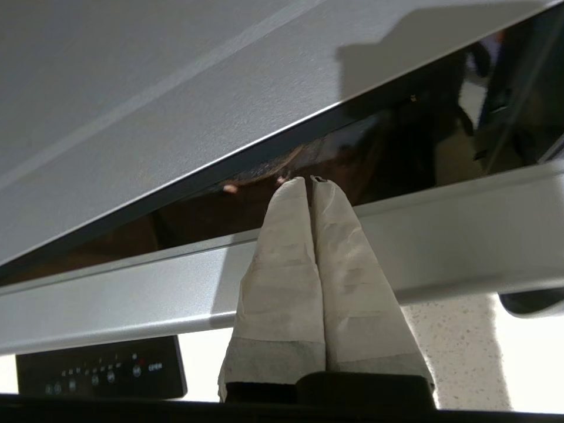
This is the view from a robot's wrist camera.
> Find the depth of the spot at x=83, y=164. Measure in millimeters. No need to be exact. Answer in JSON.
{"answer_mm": 158}
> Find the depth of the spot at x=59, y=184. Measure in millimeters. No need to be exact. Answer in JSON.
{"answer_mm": 160}
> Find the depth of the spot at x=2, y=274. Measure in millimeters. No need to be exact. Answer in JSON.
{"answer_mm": 177}
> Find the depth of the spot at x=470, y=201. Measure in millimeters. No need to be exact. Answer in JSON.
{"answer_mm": 102}
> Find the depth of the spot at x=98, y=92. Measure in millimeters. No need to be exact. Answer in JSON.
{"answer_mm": 159}
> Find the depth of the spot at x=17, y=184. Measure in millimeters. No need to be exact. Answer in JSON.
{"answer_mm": 171}
